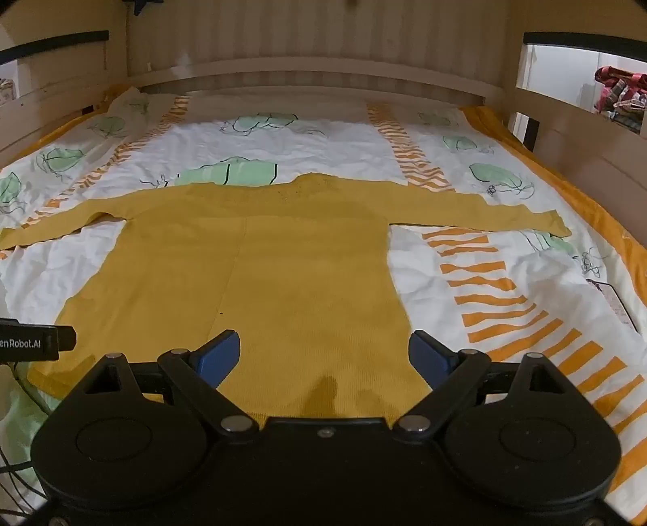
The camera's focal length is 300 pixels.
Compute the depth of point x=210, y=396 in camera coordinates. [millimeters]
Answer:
Its depth is about 65 millimeters.
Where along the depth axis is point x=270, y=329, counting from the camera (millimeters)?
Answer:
It's roughly 251 millimeters from the lens.
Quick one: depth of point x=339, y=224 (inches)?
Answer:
Point x=339, y=224 sits about 15.5 inches away.
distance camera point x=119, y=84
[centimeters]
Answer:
Its depth is about 95.6 centimeters.
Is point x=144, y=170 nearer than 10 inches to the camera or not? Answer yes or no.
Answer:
No
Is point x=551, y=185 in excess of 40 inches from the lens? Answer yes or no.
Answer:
No
